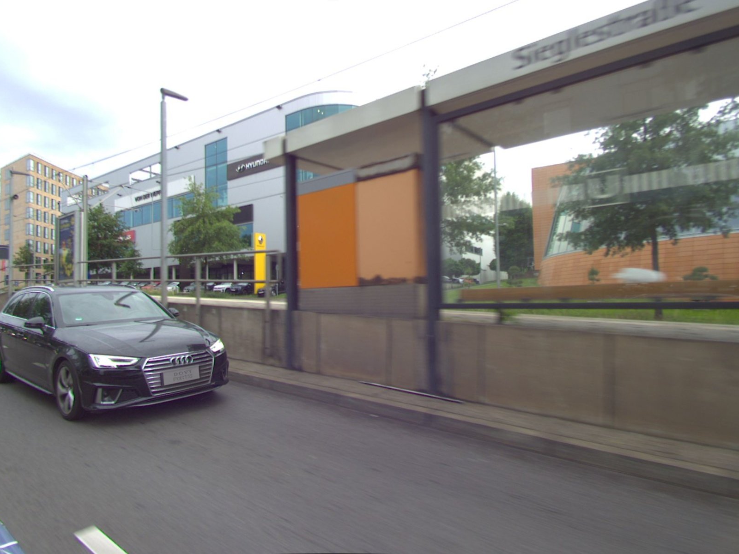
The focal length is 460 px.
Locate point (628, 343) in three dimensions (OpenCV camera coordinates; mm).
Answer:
(2235, 557, 4164)

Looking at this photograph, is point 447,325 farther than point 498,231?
Yes

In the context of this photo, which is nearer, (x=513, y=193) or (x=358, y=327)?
(x=513, y=193)

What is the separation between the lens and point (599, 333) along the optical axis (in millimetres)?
4291

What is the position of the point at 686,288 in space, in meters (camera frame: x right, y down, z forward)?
(2.62, 0.09, 4.03)

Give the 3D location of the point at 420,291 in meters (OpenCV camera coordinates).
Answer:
(0.58, 0.16, 5.44)

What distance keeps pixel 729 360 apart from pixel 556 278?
1401mm

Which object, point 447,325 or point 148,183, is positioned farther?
point 148,183

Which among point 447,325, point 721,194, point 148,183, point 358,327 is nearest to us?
point 447,325

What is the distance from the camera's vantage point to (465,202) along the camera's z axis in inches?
201

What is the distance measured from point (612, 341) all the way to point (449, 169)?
238 centimetres

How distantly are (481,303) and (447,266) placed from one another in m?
0.57

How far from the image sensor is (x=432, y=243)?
5372 mm

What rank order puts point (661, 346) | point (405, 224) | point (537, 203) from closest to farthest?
point (661, 346) → point (537, 203) → point (405, 224)

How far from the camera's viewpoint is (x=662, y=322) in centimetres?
565

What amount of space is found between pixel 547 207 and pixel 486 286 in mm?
1052

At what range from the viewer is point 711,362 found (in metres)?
3.82

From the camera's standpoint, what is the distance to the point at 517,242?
4.74 meters

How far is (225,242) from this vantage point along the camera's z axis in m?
42.9

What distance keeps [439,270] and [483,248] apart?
0.56 meters

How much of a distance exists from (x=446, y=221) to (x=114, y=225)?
6125cm

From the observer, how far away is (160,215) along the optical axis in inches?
352

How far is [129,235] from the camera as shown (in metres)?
70.9
